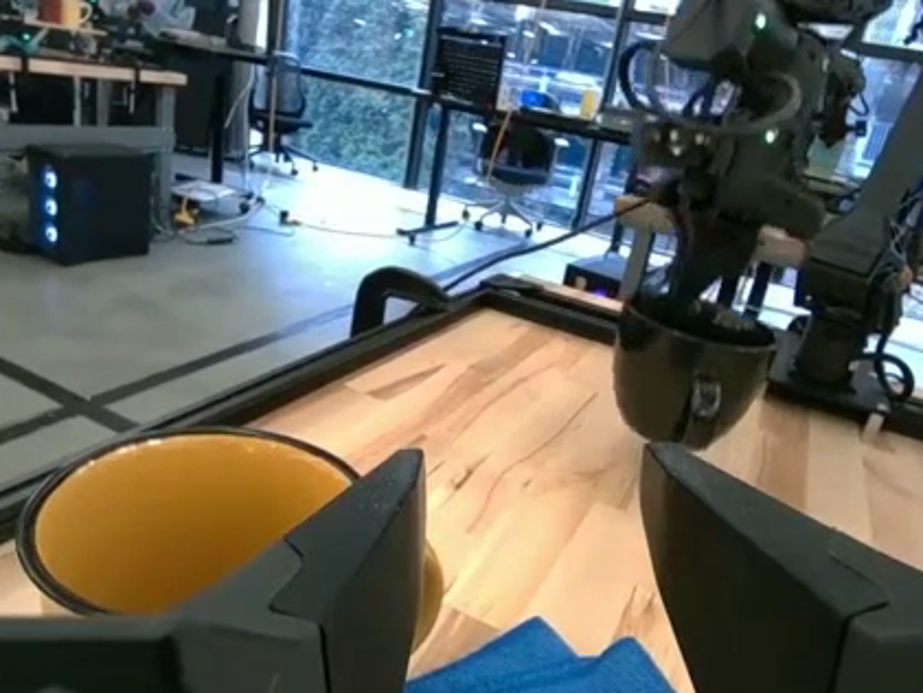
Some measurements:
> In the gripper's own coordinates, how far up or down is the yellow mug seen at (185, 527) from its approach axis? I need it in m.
The gripper should go 0.106 m down.
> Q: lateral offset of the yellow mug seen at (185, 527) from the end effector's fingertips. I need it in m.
Just about 0.122 m to the left.
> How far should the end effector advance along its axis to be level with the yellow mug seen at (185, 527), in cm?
14.5 cm from the fingertips.
